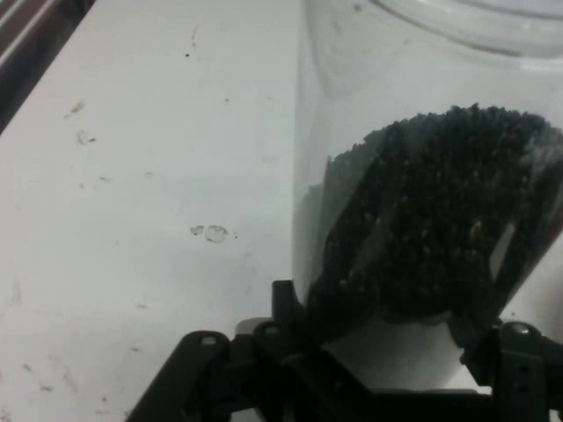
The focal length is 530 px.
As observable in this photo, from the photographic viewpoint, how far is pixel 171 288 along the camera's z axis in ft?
0.860

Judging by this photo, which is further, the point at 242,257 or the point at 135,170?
the point at 135,170

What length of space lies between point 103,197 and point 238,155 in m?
0.084

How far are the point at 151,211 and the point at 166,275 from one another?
4.7 centimetres

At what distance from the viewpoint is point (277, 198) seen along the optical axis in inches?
11.98

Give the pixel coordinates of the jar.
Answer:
(431, 202)

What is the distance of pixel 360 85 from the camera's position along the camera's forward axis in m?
0.359

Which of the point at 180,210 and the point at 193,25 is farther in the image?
the point at 193,25

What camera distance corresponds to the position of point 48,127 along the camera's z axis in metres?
0.354

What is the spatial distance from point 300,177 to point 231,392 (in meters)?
0.201

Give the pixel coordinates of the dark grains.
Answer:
[440, 238]

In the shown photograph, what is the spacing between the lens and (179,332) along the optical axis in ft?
0.804

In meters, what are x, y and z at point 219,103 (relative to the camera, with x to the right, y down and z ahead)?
(-0.043, -0.074, 0.369)

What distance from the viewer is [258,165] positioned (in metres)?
0.324

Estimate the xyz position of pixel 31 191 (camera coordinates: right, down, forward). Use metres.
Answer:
(-0.146, -0.011, 0.313)

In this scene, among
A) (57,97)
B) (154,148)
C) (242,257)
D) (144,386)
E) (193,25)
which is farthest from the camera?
(193,25)

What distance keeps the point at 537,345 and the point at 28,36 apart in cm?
63.7

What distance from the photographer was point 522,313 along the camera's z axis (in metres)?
0.248

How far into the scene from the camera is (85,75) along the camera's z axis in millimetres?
397
